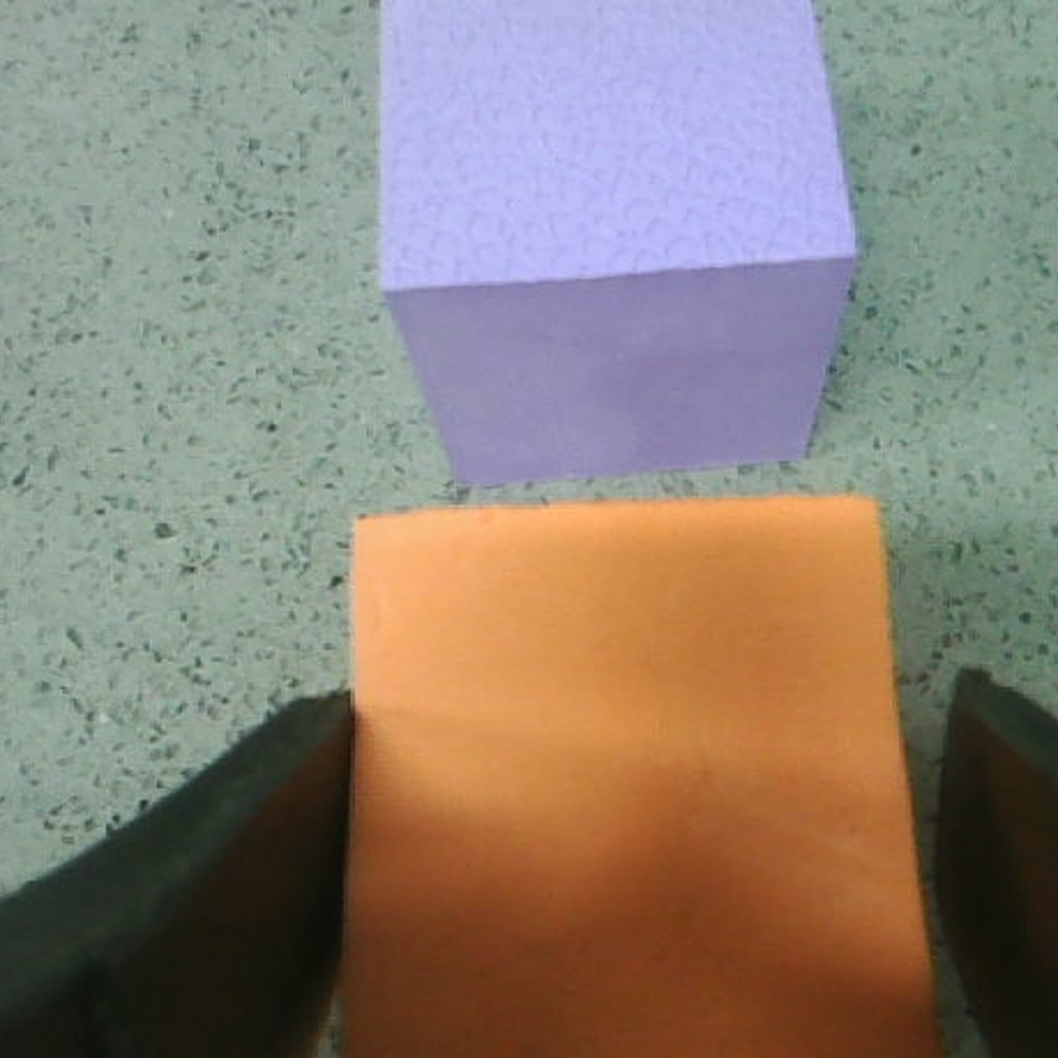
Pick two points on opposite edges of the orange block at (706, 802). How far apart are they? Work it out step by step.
Real size ≈ 5.1 cm
Edges: (356, 802), (909, 802)
Size in the image = 909 − 356 = 553 px
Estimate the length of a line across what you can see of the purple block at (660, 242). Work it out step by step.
Real size ≈ 5.9 cm
Edges: (383, 242), (854, 242)
Size in the image = 854 − 383 = 471 px
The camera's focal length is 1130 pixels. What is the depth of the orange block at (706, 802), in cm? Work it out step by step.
Distance = focal length × real size ÷ size in the image = 1130 × 5.1 ÷ 553 = 10.4 cm
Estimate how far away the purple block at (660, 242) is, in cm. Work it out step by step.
Distance = focal length × real size ÷ size in the image = 1130 × 5.9 ÷ 471 = 14.2 cm
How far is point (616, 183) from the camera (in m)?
0.15
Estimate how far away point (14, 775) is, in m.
0.18
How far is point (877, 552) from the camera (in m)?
0.11
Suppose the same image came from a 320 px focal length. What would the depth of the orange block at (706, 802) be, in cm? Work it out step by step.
Distance = focal length × real size ÷ size in the image = 320 × 5.1 ÷ 553 = 3.0 cm
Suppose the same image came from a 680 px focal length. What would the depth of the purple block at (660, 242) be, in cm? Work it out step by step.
Distance = focal length × real size ÷ size in the image = 680 × 5.9 ÷ 471 = 8.5 cm
